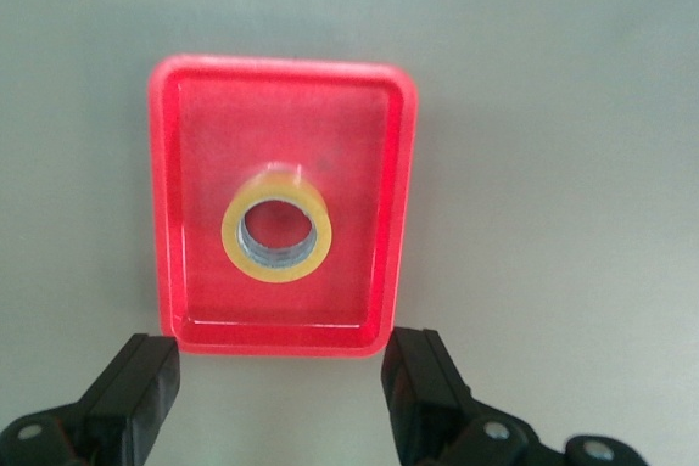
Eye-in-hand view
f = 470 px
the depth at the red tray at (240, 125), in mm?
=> 499
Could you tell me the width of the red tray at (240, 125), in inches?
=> 10.3
